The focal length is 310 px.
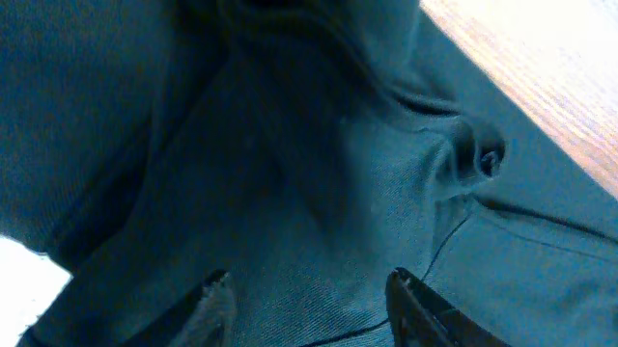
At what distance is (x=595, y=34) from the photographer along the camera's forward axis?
0.890ft

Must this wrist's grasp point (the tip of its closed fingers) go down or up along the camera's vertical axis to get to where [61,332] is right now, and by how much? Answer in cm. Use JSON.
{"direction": "down", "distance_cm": 2.5}

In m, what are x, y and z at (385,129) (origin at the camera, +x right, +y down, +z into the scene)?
(0.042, -0.025, 0.176)

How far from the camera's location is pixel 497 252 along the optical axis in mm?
226

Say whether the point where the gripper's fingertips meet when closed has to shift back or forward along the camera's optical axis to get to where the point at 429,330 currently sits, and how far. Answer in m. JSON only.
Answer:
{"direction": "back", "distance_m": 0.033}

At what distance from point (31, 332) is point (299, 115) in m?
0.135

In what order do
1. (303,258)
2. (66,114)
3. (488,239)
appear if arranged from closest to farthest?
(66,114)
(303,258)
(488,239)

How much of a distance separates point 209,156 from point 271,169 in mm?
29

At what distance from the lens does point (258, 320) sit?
0.147 meters

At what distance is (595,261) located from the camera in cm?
27.9

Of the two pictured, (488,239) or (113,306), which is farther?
(488,239)

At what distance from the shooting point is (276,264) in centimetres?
15.1

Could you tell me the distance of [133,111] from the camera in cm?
12.8

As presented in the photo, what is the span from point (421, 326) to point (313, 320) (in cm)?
10.7

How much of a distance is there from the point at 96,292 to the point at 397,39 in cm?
18.6

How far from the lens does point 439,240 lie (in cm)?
20.3

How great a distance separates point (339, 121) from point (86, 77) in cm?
11.1

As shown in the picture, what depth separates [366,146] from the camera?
0.170 metres

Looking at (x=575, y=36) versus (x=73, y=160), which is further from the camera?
(x=575, y=36)

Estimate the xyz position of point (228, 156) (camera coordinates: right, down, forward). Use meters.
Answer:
(-0.038, -0.008, 0.143)

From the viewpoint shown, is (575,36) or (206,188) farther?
(575,36)

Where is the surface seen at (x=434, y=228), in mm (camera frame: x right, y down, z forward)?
(78, 35, 199)

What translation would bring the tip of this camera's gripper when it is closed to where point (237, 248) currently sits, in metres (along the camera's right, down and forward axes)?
(-0.033, 0.000, 0.048)

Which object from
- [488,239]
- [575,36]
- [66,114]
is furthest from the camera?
[575,36]

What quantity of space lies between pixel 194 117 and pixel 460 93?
0.526 ft

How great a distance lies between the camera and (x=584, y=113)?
0.272m

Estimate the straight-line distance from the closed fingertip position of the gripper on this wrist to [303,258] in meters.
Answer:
0.063
